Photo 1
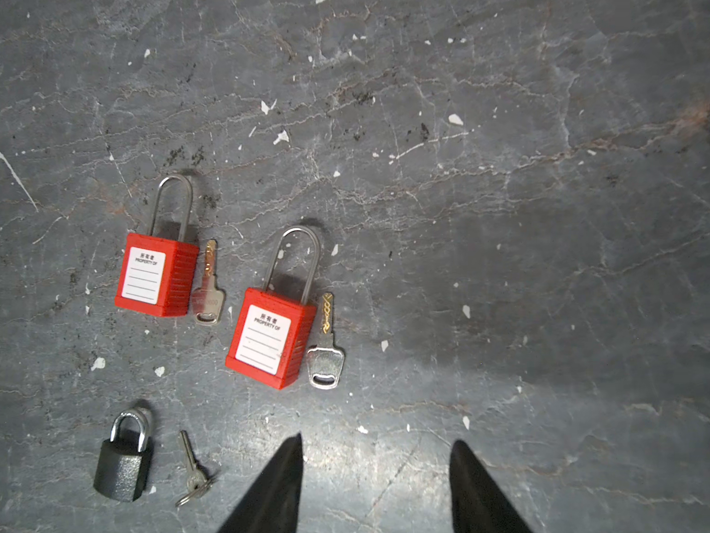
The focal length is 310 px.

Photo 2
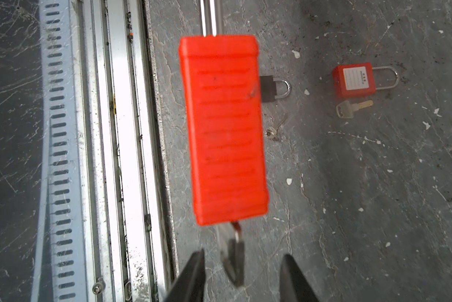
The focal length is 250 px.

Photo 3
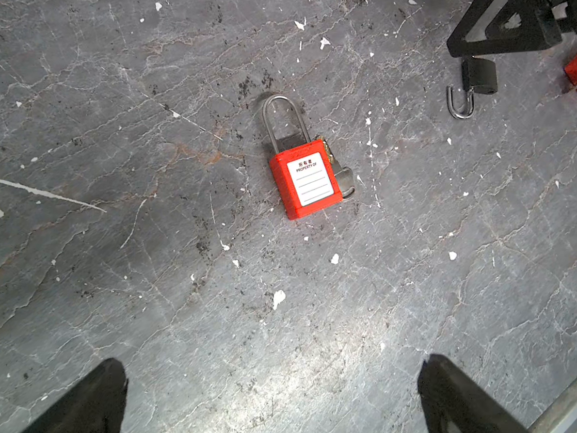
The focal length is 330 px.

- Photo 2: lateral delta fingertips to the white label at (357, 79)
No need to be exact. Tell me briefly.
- Something like 15 centimeters right.
